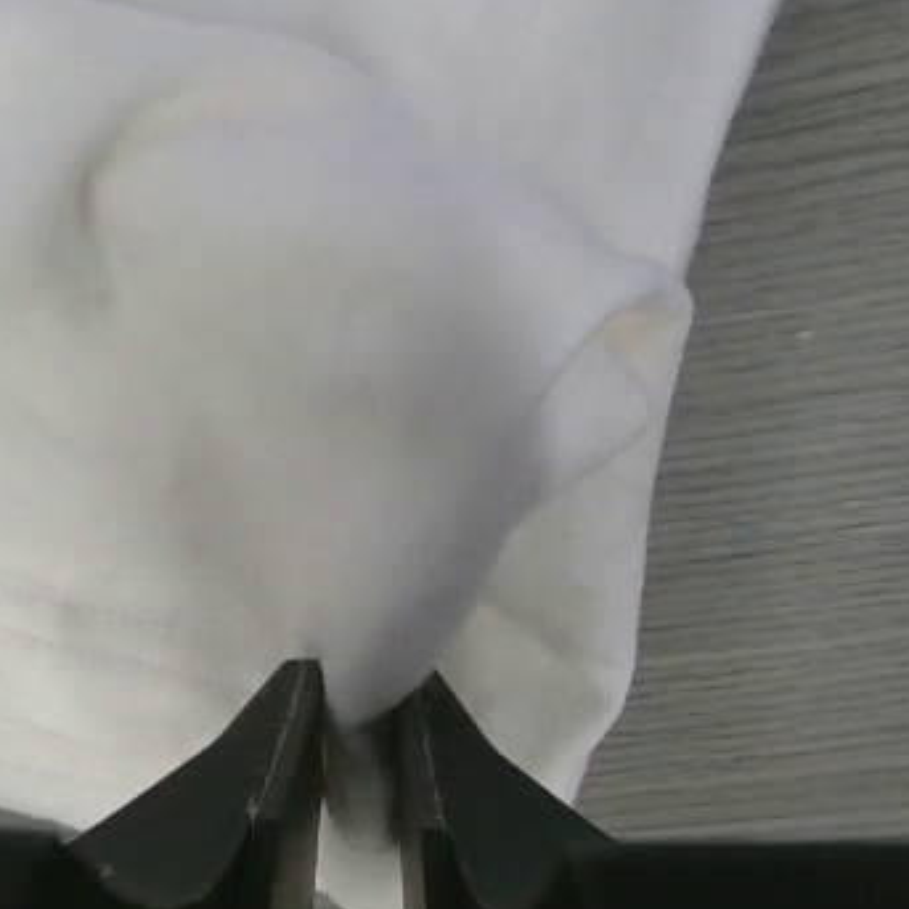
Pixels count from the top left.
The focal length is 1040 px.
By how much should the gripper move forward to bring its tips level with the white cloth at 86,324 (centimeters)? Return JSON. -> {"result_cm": 3.0}
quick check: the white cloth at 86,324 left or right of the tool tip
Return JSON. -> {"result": "left"}
